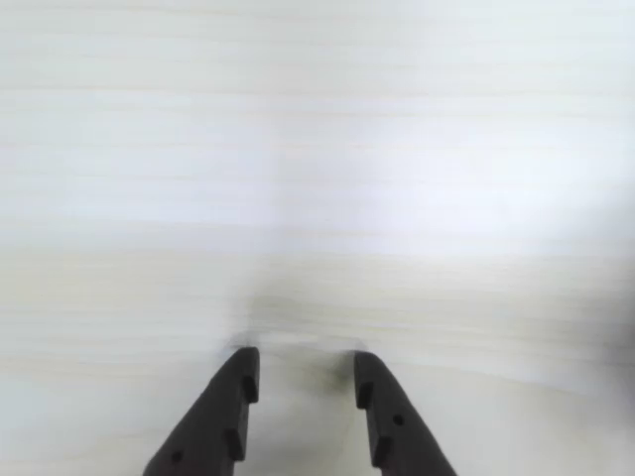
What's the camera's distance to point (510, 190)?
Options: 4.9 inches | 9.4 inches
4.9 inches

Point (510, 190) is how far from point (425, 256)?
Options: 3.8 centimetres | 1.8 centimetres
3.8 centimetres

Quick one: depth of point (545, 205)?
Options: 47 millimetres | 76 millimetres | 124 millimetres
124 millimetres

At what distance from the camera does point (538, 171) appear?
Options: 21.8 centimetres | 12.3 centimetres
12.3 centimetres

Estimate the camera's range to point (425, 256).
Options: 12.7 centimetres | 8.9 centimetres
12.7 centimetres

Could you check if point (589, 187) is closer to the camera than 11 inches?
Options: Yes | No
Yes

